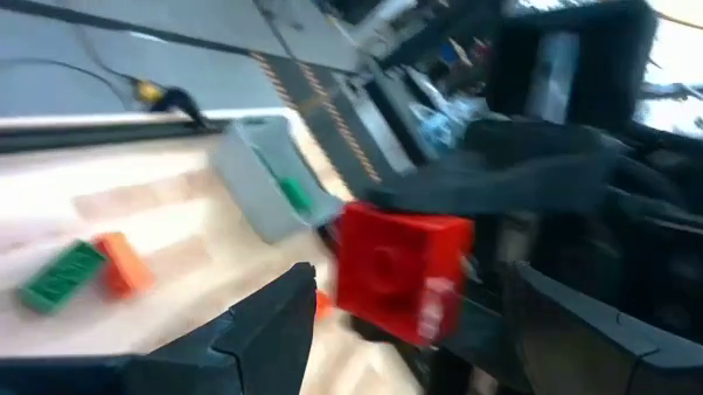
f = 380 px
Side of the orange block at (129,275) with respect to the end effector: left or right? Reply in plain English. For alignment with the orange block at (129,275), the direction of travel is left.
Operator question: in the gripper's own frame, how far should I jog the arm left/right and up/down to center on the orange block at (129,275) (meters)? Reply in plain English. The sideways and vertical offset from the gripper's axis to the orange block at (129,275) is 0.251 m to the left and 0.126 m down.
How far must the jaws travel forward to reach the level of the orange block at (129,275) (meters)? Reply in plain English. Moving straight along its axis, the tool tip reaches the level of the orange block at (129,275) after 0.224 m.
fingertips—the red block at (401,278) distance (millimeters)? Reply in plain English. The red block at (401,278) sits 9 mm from the gripper's fingertips.
